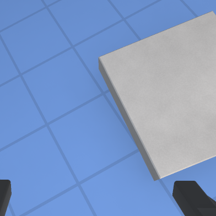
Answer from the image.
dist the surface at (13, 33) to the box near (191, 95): 17 centimetres
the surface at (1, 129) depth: 21 centimetres
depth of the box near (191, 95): 20 centimetres
